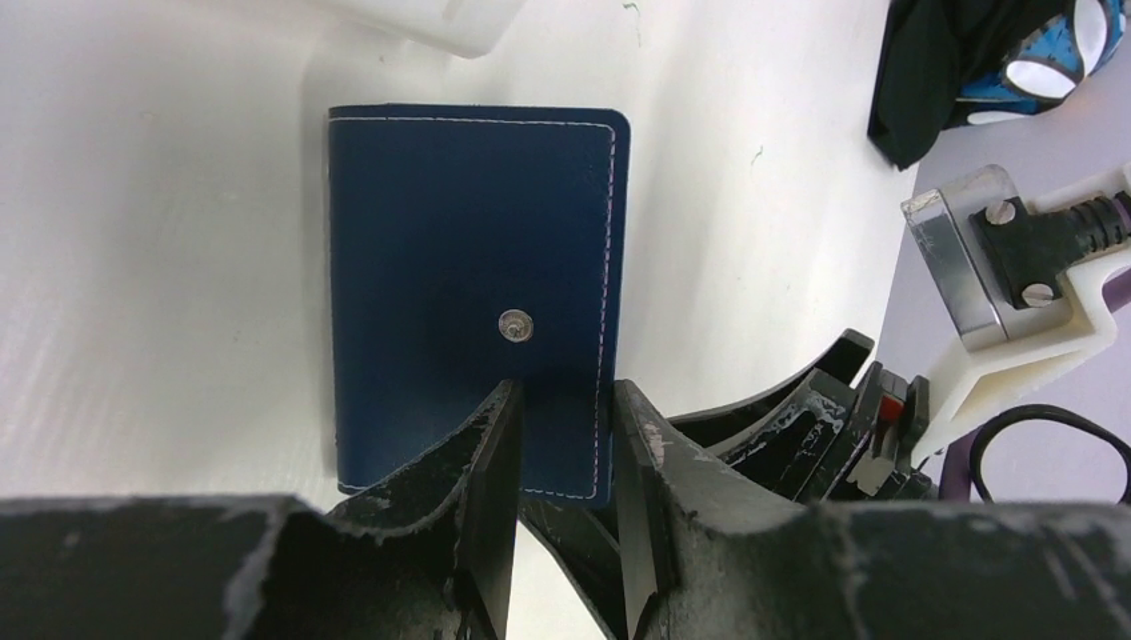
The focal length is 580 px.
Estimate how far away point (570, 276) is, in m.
0.14
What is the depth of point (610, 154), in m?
0.13
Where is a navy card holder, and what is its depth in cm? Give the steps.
Position in the image: (467, 240)
Opposite edges: (329, 293), (619, 309)
Span in the image = √((619 - 329)² + (309 - 293)²) = 290 px
Actual span ≈ 7.5 cm
Depth = focal length · actual span / span in the image = 580 · 7.5 / 290 = 15.0 cm
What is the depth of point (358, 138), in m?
0.14
